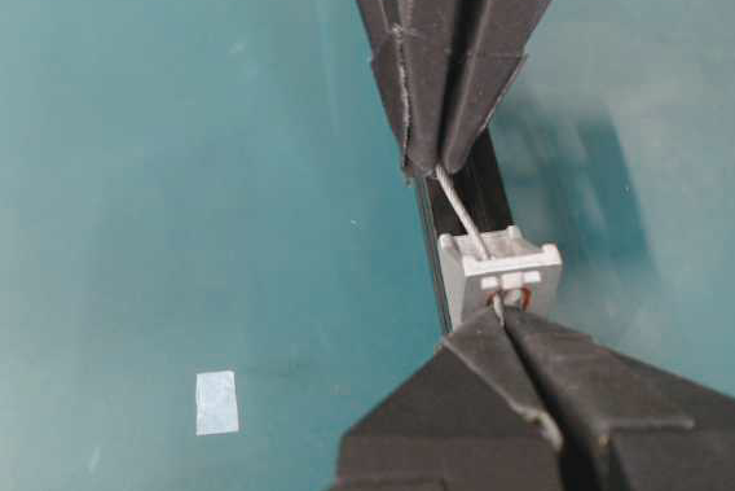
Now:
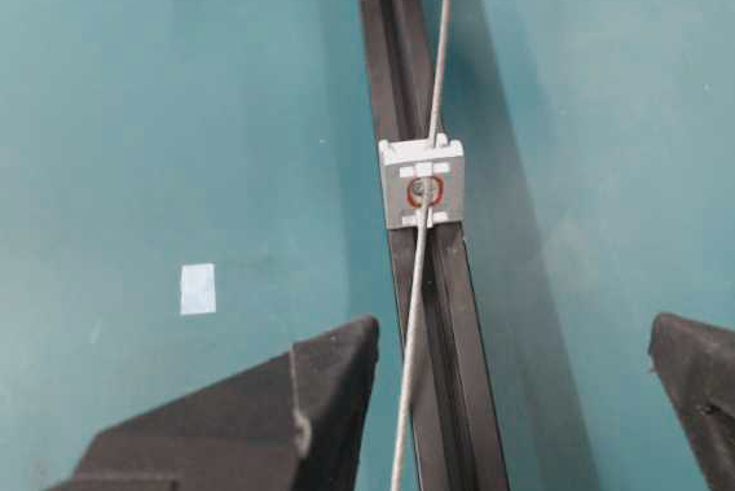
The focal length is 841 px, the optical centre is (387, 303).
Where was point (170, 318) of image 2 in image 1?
[185, 439]
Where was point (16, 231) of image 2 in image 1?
[1, 332]
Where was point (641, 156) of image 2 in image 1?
[716, 245]
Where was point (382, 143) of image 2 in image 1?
[442, 238]
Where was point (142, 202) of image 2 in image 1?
[150, 298]
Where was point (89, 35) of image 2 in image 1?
[85, 104]
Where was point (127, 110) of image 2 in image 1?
[130, 190]
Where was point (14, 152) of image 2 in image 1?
out of view
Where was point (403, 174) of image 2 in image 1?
[485, 285]
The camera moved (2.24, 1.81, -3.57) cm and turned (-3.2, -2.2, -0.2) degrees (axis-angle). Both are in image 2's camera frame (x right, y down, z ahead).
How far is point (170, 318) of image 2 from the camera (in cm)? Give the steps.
Match in image 1: (185, 439)
Lens distortion: small
Corrected for the turn = (185, 439) rotated by (3.2, 2.2, 0.2) degrees = (220, 390)
Parallax in y = 390 - 318 = 72 px
Pixels from centre = 390 - 303 = 87 px
Depth = (focal length · move down - pixels from centre · move ahead) / parallax = (841 · 1.81 - 87 · (-3.57)) / 72 = (1522.21 - (-310.59)) / 72 = 1832.8 / 72 = 25.5 cm
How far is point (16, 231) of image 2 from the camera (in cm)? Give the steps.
Match in image 1: (1, 332)
Lens distortion: small
Corrected for the turn = (1, 332) rotated by (3.2, 2.2, 0.2) degrees = (40, 284)
Parallax in y = 284 - 231 = 53 px
Pixels from centre = 284 - 303 = -19 px
Depth = (focal length · move down - pixels from centre · move ahead) / parallax = (841 · 1.81 - (-19) · (-3.57)) / 53 = (1522.21 - 67.83) / 53 = 1454.38 / 53 = 27.4 cm
